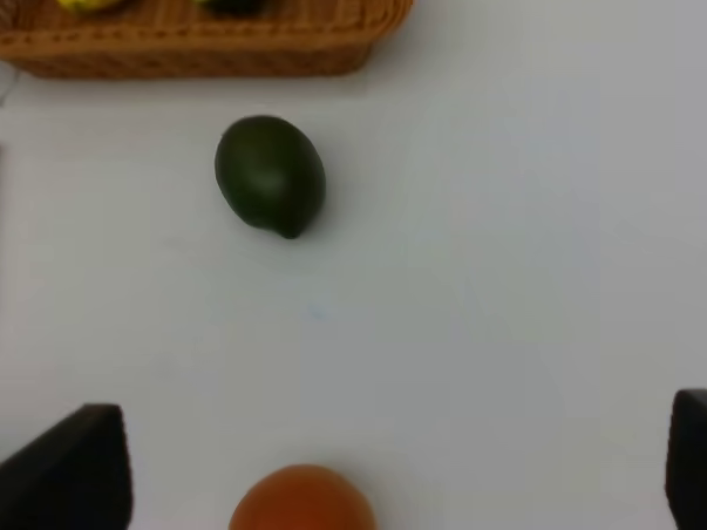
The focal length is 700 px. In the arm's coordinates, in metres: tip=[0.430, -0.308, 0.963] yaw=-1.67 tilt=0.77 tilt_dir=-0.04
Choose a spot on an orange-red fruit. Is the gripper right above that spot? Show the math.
Orange-red fruit: at (303, 503)
Going straight down, the gripper lands at: (413, 502)
Offset right in the image ≈ -0.047 m
Offset up in the image ≈ -0.002 m
Image right, in the arm's axes = (cos(yaw), sin(yaw)) = (cos(-1.67), sin(-1.67)) = (-0.099, -0.995)
Image up, in the arm's axes = (-sin(yaw), cos(yaw)) = (0.995, -0.099)
Move = offset right * image right + offset up * image up = -0.047 * (-0.099, -0.995) + (-0.002) * (0.995, -0.099) = (0.003, 0.047) m
New position = tip + move = (0.430, -0.308) + (0.003, 0.047) = (0.433, -0.261) m
Distance to move = sqrt(0.003^2 + 0.047^2) = 0.047 m
Lined up (within 0.02 m)? 0.047 >= 0.02, so no
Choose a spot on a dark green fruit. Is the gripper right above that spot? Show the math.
Dark green fruit: at (271, 175)
Going straight down, the gripper lands at: (413, 502)
Offset right in the image ≈ -0.072 m
Offset up in the image ≈ 0.169 m
Image right, in the arm's axes = (cos(yaw), sin(yaw)) = (cos(-1.67), sin(-1.67)) = (-0.099, -0.995)
Image up, in the arm's axes = (-sin(yaw), cos(yaw)) = (0.995, -0.099)
Move = offset right * image right + offset up * image up = -0.072 * (-0.099, -0.995) + 0.169 * (0.995, -0.099) = (0.175, 0.055) m
New position = tip + move = (0.430, -0.308) + (0.175, 0.055) = (0.605, -0.253) m
Distance to move = sqrt(0.175^2 + 0.055^2) = 0.183 m
Lined up (within 0.02 m)? 0.183 >= 0.02, so no
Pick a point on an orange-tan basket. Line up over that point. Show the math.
Orange-tan basket: at (212, 53)
Going straight down, the gripper lands at: (413, 502)
Offset right in the image ≈ -0.118 m
Offset up in the image ≈ 0.270 m
Image right, in the arm's axes = (cos(yaw), sin(yaw)) = (cos(-1.67), sin(-1.67)) = (-0.099, -0.995)
Image up, in the arm's axes = (-sin(yaw), cos(yaw)) = (0.995, -0.099)
Move = offset right * image right + offset up * image up = -0.118 * (-0.099, -0.995) + 0.270 * (0.995, -0.099) = (0.280, 0.091) m
New position = tip + move = (0.430, -0.308) + (0.280, 0.091) = (0.710, -0.217) m
Distance to move = sqrt(0.280^2 + 0.091^2) = 0.294 m
Lined up to begin with (within 0.02 m)? 0.294 >= 0.02, so no
